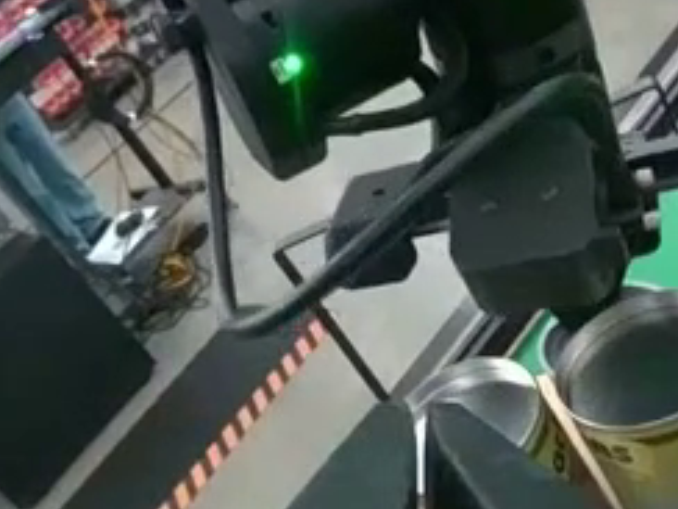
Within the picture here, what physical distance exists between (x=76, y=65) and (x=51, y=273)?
1.070 meters

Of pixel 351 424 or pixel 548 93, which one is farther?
pixel 351 424

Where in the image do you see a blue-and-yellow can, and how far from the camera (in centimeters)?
[659,401], 29.7 centimeters

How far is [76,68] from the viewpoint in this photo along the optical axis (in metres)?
3.332

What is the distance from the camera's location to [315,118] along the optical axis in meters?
0.288

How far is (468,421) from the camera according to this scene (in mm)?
97

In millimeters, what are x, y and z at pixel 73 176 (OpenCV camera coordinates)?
(-1057, -308, 3598)

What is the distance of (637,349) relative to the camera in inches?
12.72

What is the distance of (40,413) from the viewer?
101.05 inches

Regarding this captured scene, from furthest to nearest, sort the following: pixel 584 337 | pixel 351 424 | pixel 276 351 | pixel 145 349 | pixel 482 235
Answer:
pixel 145 349
pixel 276 351
pixel 351 424
pixel 584 337
pixel 482 235

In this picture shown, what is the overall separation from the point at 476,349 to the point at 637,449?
301mm

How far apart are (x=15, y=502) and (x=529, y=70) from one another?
2561 millimetres

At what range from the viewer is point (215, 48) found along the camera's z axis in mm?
276

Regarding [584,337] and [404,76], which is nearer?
[404,76]

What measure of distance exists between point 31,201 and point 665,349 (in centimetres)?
334.3

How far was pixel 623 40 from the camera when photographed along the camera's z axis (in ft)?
9.408

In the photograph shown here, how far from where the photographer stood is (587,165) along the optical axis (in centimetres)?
28.6

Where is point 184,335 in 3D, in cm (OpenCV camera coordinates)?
(-50.3, 26.5, 293.7)
